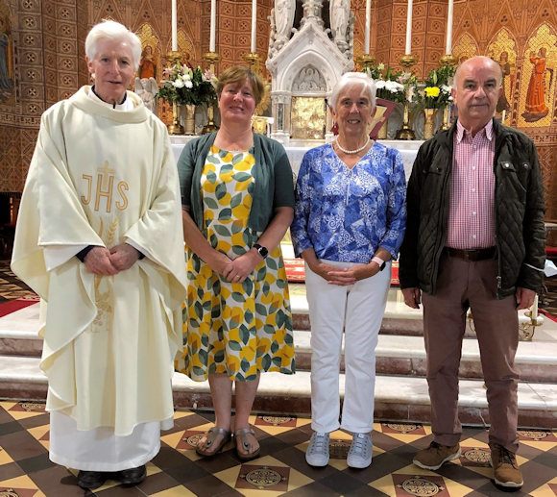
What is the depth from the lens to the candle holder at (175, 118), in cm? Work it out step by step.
Edges: (175, 102), (175, 134)
Real size across the view ≈ 29.6 cm
Size in pixels = 134 − 102 = 32 px
Focal length ≈ 550 px
Distance = focal length × real size ÷ size in pixels = 550 × 29.6 ÷ 32 = 508.8 cm
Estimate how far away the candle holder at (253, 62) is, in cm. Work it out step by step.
Edges: (247, 53), (258, 72)
Real size across the view ≈ 20.2 cm
Size in pixels = √((258 − 247)² + (72 − 53)²) = 22 px
Distance = focal length × real size ÷ size in pixels = 550 × 20.2 ÷ 22 = 505.0 cm
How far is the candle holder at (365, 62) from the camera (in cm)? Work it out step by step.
Edges: (356, 61), (375, 61)
Real size across the view ≈ 17.2 cm
Size in pixels = 375 − 356 = 19 px
Distance = focal length × real size ÷ size in pixels = 550 × 17.2 ÷ 19 = 497.9 cm
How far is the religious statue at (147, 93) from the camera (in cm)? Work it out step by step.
Edges: (153, 77), (152, 112)
Real size across the view ≈ 33.4 cm
Size in pixels = √((153 − 152)² + (112 − 77)²) = 35 px
Distance = focal length × real size ÷ size in pixels = 550 × 33.4 ÷ 35 = 524.9 cm
